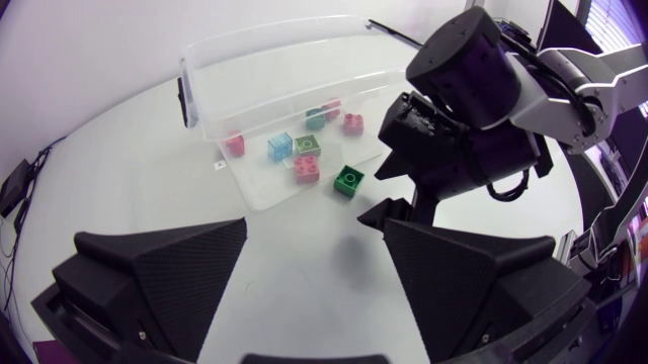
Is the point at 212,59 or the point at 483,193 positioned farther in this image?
the point at 483,193

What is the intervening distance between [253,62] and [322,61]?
11.5 centimetres

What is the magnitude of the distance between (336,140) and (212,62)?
0.754ft

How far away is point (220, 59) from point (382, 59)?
0.235m

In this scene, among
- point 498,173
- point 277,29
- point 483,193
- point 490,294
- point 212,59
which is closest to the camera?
point 490,294

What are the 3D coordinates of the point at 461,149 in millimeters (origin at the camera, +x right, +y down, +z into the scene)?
(112, -12, 150)

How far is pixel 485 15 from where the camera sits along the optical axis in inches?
3.09

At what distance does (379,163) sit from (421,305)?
299mm

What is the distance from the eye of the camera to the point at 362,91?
0.191 meters

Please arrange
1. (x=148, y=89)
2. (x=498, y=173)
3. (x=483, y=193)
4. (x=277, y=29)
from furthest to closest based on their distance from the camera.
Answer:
(x=148, y=89)
(x=483, y=193)
(x=277, y=29)
(x=498, y=173)

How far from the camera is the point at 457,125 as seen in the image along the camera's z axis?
0.510 ft

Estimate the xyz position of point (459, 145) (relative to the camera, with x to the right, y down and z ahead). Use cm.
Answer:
(11.1, -1.5, 15.1)

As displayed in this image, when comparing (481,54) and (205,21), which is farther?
(205,21)

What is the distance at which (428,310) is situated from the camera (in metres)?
0.061

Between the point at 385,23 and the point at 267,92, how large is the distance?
2.358ft

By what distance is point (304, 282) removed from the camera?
0.238 metres

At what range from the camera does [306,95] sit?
16.6 cm

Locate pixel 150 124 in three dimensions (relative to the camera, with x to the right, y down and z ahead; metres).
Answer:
(-0.348, -0.085, 0.392)

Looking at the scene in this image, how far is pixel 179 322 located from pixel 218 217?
0.823 feet

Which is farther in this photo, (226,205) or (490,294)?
(226,205)

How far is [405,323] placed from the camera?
0.673ft

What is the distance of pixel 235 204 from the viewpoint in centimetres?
29.6

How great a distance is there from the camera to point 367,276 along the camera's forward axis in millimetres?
244
